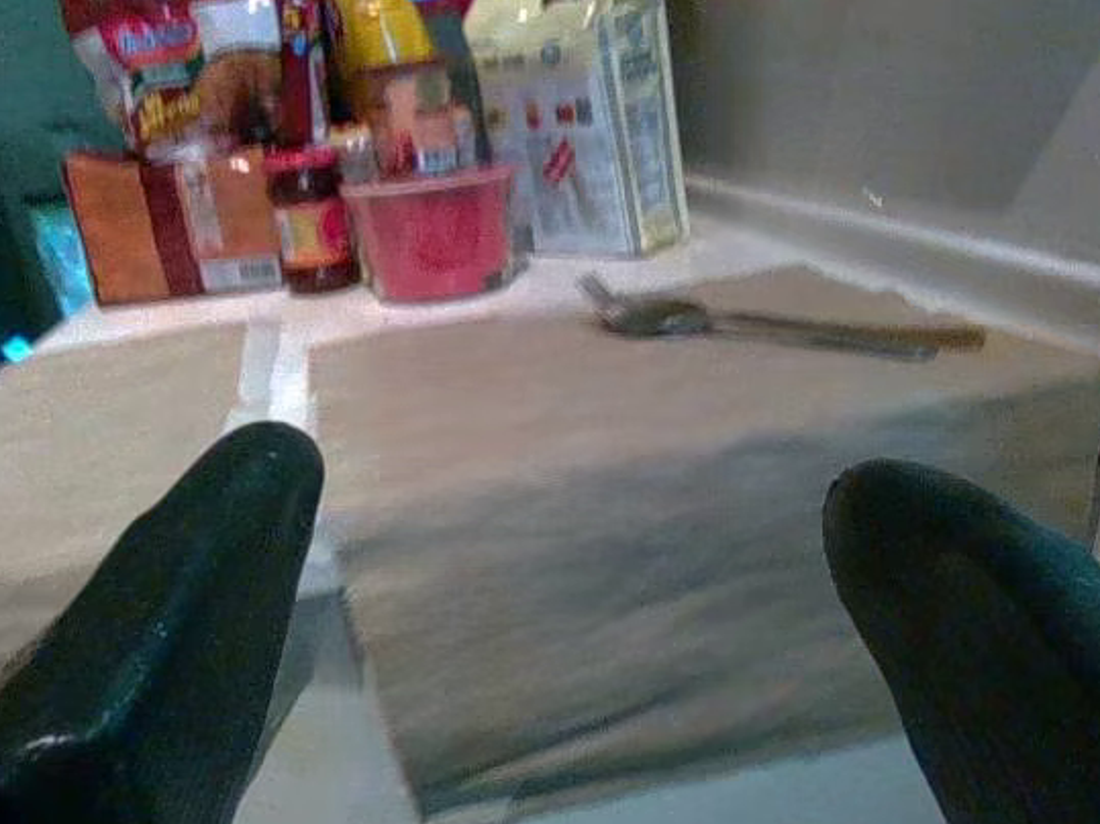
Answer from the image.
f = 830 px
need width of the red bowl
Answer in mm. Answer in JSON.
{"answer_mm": 108}
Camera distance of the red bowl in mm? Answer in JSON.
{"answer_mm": 559}
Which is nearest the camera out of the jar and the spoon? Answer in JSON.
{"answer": "spoon"}
